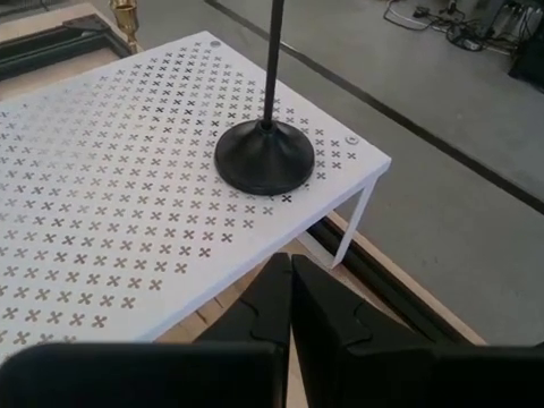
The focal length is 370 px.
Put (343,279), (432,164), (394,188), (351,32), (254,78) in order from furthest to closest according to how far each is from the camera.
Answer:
(351,32)
(432,164)
(394,188)
(343,279)
(254,78)

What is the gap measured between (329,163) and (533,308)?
4.596 ft

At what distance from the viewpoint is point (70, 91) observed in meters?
0.291

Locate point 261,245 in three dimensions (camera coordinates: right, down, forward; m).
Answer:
(-0.006, 0.024, 0.215)

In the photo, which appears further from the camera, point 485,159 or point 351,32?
point 351,32

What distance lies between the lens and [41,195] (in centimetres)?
22.4

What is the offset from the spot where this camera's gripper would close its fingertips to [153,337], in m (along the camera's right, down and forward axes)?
(-0.065, 0.048, 0.073)

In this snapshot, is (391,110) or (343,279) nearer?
(343,279)

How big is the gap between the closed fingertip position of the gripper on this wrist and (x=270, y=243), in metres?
0.108

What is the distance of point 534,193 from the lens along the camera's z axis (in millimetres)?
1668

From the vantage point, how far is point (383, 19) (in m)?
2.704

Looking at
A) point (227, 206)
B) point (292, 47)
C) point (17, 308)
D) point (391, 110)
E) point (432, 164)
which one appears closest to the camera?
point (17, 308)

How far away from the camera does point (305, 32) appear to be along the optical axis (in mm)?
2505

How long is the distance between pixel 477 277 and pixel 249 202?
4.540 ft

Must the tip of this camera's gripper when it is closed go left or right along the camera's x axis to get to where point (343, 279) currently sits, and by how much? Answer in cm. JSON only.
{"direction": "right", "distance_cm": 6.8}

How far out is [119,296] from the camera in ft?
0.614

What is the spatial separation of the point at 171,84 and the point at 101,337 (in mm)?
212

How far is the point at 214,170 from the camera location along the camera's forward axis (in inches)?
9.80

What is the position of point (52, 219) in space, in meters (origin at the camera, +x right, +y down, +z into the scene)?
(-0.131, 0.009, 0.214)

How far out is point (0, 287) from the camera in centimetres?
18.4

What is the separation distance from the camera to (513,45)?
2522 millimetres

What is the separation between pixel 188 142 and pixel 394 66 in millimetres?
2335

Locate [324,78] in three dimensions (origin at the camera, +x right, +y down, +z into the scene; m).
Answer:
(0.303, -0.725, 2.156)

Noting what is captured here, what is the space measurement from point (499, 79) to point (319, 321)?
270.1 centimetres

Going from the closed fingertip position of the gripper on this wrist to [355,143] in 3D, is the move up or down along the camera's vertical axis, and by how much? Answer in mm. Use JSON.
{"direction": "up", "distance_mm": 64}

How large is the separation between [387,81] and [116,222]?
2228 mm

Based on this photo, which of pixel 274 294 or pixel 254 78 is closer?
pixel 274 294
